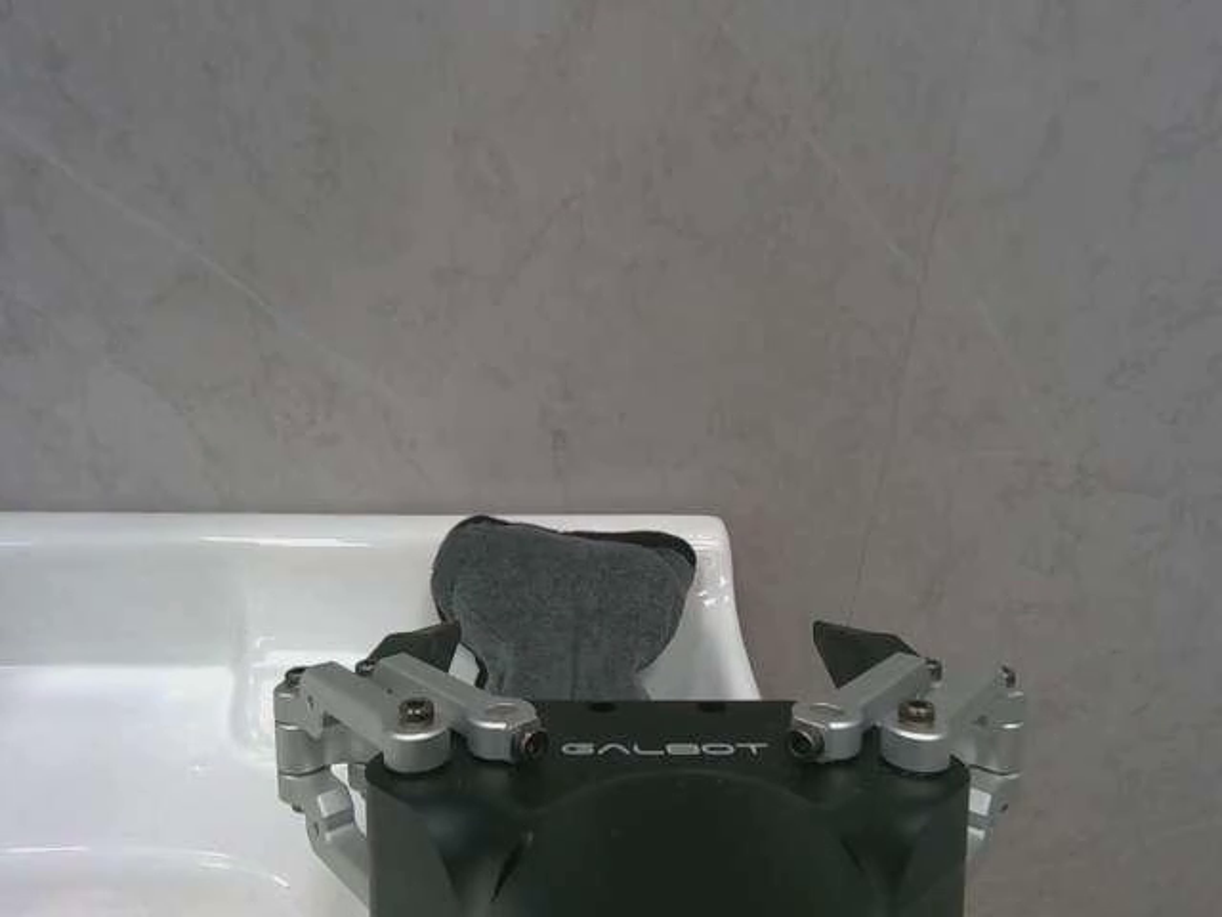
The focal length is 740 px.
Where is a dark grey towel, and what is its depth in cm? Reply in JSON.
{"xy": [566, 612], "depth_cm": 26.6}
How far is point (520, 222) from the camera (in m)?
0.29
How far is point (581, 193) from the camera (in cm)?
28.5
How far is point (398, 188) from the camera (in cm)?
27.9
